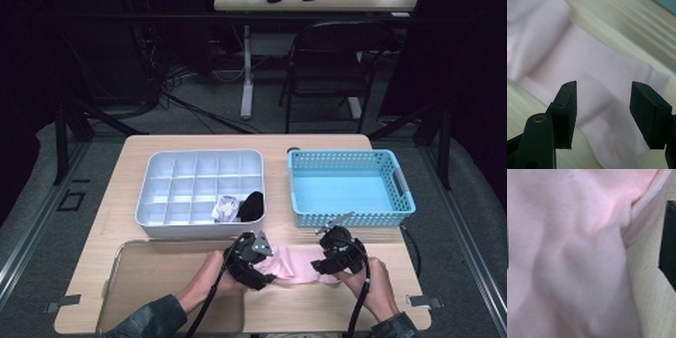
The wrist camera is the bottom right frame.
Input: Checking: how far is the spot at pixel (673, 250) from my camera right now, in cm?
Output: 9.8 centimetres
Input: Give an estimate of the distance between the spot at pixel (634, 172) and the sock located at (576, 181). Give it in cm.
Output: 2.0 centimetres
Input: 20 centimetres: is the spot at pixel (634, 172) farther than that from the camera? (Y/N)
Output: N
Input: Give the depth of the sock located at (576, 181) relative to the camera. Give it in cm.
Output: 11.0 centimetres
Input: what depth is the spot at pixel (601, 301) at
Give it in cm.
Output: 10.6 centimetres
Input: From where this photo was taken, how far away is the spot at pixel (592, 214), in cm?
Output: 11.0 centimetres
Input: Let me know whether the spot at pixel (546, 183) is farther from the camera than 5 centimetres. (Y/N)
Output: Y
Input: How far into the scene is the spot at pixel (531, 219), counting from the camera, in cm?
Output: 11.7 centimetres
